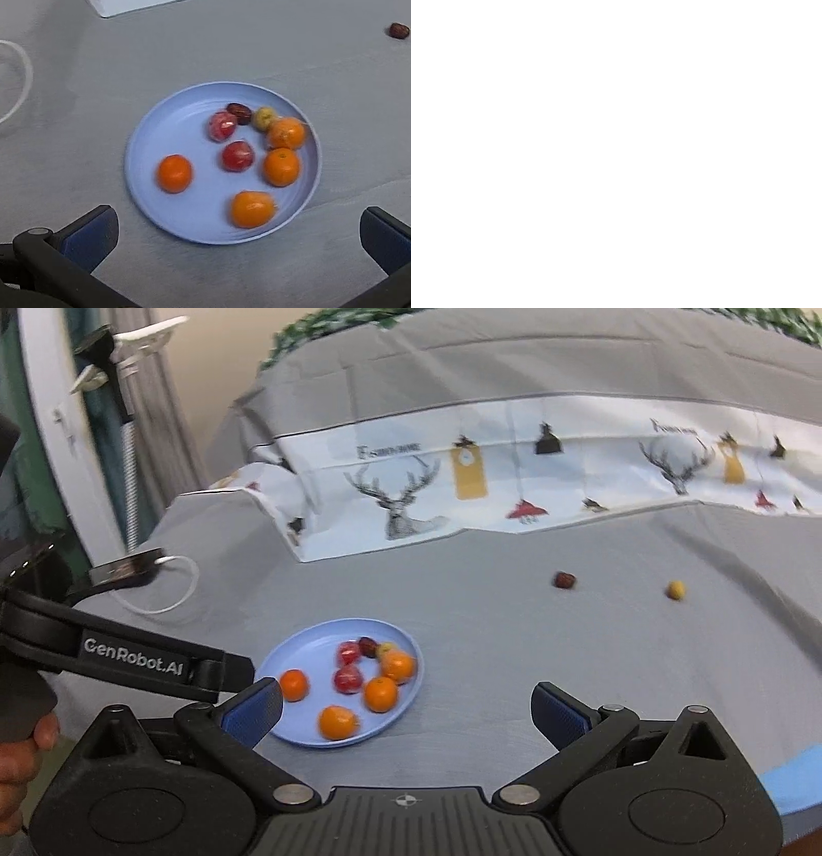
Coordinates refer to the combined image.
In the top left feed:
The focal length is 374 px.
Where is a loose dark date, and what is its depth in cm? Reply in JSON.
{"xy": [399, 31], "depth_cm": 50.8}
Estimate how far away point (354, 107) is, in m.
0.44
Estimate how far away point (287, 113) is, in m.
0.41
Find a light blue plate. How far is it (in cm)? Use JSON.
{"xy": [153, 156], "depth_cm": 38.8}
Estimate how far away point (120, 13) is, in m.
0.57
